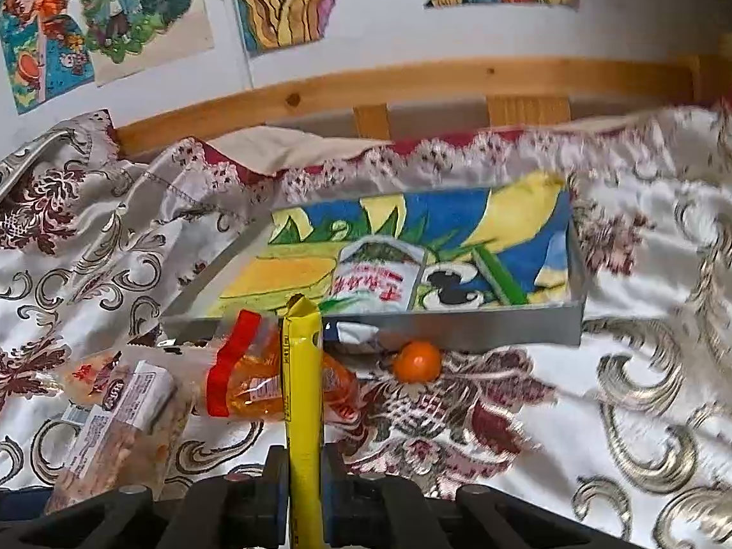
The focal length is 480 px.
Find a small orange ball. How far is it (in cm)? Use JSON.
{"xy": [418, 362], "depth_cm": 30.6}
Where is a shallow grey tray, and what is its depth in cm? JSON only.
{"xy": [459, 331], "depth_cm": 30.6}
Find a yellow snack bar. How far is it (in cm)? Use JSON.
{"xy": [304, 413], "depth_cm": 13.0}
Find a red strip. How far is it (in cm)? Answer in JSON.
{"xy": [222, 377], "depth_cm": 27.1}
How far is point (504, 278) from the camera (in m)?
0.347
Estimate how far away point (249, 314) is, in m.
0.270
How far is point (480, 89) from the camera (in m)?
0.552
